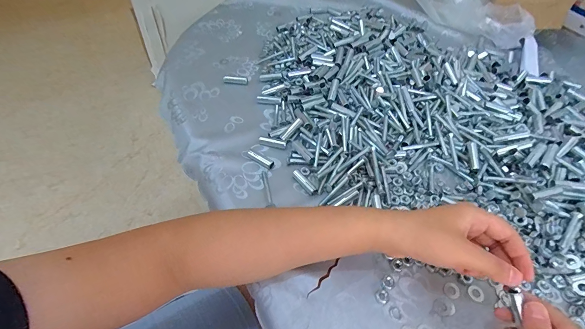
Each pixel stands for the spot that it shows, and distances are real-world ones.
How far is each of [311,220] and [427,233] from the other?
4.05 inches

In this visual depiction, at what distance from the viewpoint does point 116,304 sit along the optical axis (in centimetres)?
25.3

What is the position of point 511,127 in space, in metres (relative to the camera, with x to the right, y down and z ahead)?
(0.319, -0.054, 0.435)

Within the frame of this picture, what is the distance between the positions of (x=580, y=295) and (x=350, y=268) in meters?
0.246

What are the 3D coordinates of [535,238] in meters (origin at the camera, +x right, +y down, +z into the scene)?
(0.285, 0.087, 0.351)

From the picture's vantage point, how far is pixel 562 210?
1.187ft

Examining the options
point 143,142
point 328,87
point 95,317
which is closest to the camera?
point 95,317

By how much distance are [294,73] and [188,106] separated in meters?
0.182

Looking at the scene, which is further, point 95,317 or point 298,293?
point 298,293

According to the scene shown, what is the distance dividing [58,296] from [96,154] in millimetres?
1261

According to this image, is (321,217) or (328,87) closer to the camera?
(321,217)

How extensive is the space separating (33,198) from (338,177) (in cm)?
130.8

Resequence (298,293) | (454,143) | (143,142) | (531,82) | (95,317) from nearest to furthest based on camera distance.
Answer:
(95,317) < (298,293) < (454,143) < (531,82) < (143,142)

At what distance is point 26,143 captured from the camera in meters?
1.310

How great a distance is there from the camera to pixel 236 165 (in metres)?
0.400

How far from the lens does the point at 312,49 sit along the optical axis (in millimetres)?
535

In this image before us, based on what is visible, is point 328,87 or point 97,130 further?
point 97,130

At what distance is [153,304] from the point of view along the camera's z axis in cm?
28.1

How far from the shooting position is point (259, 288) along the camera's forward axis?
1.028 feet

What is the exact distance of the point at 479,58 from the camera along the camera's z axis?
1.749ft

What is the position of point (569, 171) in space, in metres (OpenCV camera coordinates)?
(0.343, 0.009, 0.370)

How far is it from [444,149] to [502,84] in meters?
0.199

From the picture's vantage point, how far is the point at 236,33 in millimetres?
607
